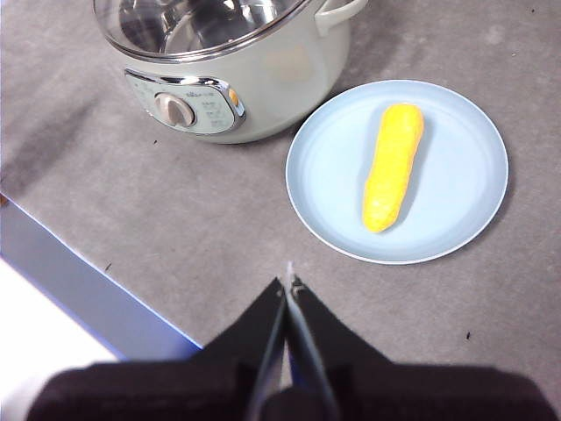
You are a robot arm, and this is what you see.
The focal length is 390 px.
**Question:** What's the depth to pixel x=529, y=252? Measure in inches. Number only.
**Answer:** 13.1

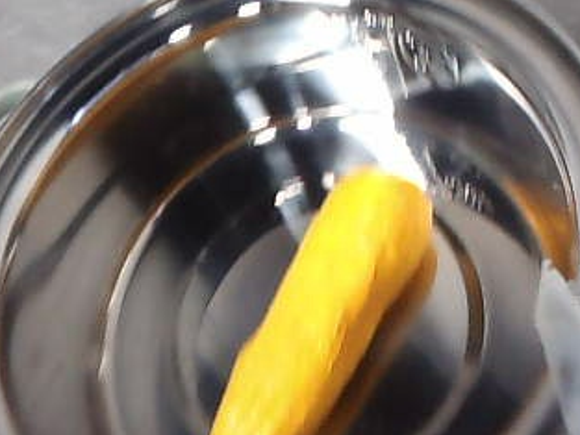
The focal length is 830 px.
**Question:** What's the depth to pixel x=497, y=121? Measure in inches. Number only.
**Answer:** 11.8

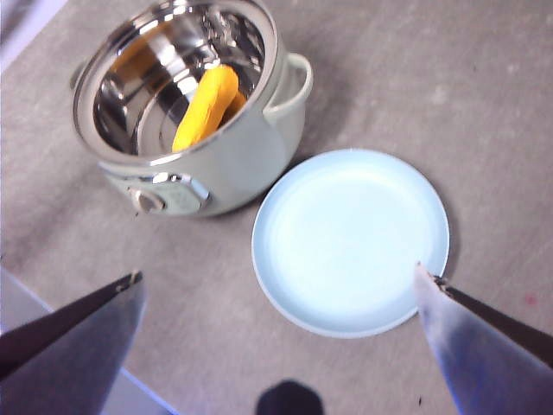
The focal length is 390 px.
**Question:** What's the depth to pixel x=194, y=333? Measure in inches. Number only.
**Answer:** 16.5

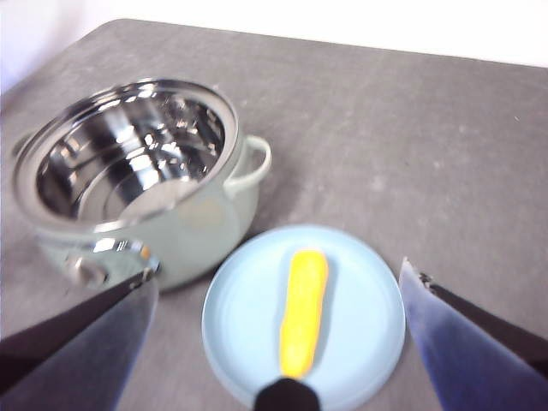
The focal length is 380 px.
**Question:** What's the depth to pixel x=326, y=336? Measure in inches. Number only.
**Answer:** 15.0

